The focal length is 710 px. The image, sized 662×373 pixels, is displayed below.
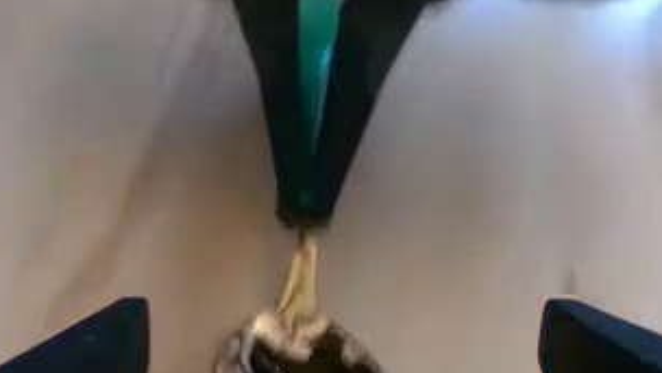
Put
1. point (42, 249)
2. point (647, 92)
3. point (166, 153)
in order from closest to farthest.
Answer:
point (42, 249) < point (166, 153) < point (647, 92)

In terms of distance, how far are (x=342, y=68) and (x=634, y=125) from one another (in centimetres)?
12.5

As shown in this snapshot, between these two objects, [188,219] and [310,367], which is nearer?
[310,367]

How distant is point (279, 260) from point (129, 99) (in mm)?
73

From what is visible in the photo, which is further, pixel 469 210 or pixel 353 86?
pixel 469 210

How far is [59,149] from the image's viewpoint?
19.9 centimetres

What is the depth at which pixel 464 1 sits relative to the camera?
11.28 inches

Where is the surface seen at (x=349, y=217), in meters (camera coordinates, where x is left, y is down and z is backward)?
(-0.005, 0.009, -0.205)

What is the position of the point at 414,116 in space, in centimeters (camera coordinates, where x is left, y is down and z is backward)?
(-2.7, -2.3, -23.7)

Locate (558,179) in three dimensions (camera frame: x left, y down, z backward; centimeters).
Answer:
(-7.1, -0.2, -23.2)

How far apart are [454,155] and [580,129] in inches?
2.00

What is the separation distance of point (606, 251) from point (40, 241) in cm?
16.2

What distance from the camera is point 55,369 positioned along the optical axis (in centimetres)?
7.3

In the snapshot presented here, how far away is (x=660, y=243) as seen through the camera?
0.223m

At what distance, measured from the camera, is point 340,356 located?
5.78 inches

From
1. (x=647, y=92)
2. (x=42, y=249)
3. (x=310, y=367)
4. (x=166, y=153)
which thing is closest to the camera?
(x=310, y=367)

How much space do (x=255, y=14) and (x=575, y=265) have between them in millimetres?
116

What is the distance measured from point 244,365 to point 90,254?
0.195 feet

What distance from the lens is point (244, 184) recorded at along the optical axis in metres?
0.205

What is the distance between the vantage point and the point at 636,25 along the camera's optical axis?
0.299 metres

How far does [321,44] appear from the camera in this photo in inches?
7.93

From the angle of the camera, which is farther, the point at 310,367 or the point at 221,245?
the point at 221,245

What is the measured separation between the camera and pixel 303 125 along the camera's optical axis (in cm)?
18.9
